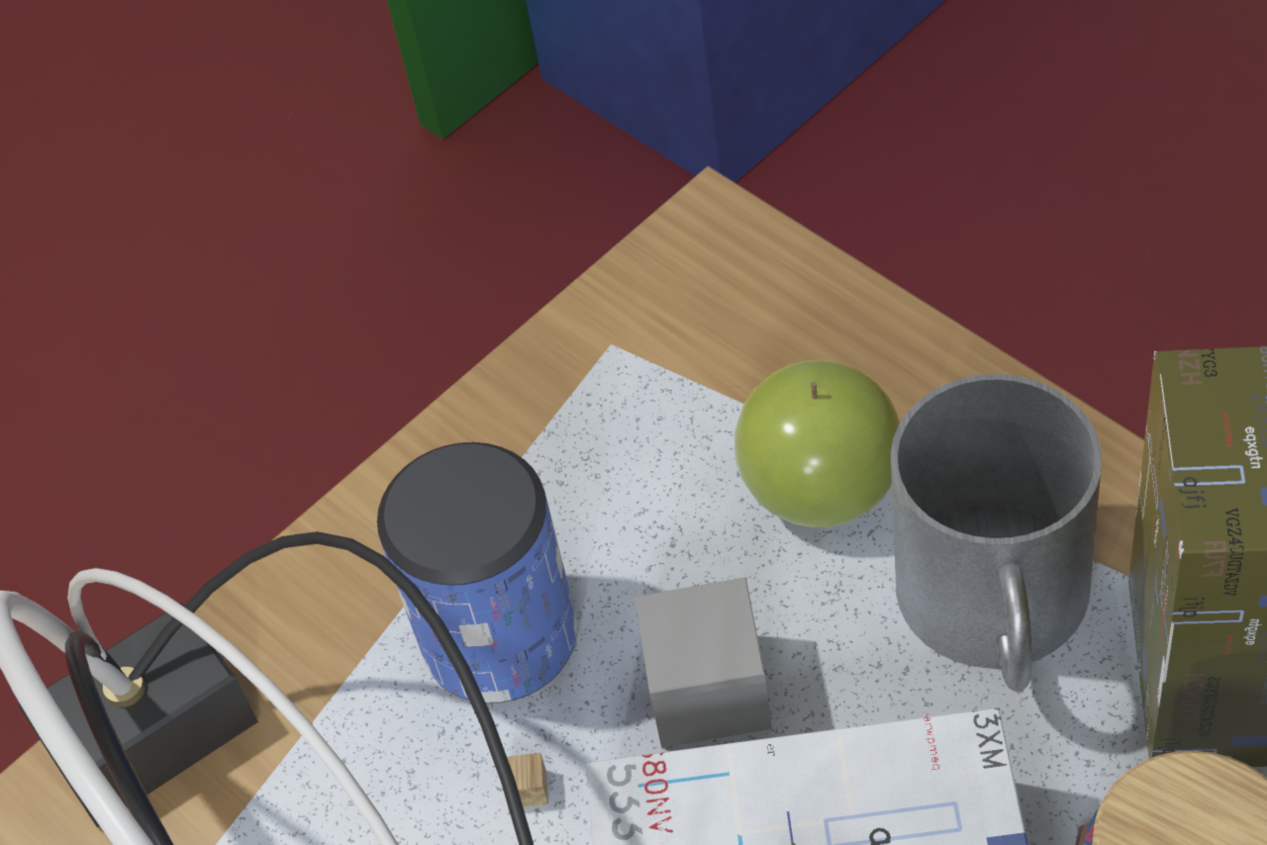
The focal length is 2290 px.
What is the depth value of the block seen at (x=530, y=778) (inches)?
approximately 39.8 in

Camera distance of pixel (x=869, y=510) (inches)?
approximately 42.0 in

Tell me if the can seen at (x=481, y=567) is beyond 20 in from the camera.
yes

